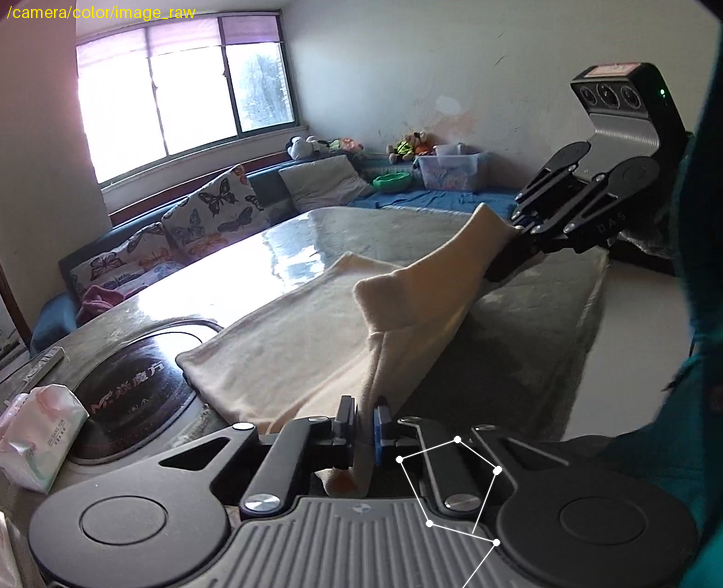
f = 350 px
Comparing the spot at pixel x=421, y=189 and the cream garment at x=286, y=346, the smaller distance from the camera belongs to the cream garment at x=286, y=346.
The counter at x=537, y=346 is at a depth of 0.3 metres.
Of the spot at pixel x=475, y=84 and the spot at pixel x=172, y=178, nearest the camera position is the spot at pixel x=475, y=84.
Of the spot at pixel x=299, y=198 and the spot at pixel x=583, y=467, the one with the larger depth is the spot at pixel x=299, y=198.
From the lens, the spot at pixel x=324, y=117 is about 2.9 metres away.
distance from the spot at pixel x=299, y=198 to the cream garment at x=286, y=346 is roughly 2.1 metres
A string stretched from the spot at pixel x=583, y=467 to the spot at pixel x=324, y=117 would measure 3.4 metres.
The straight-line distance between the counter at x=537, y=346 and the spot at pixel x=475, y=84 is 2.2 metres.
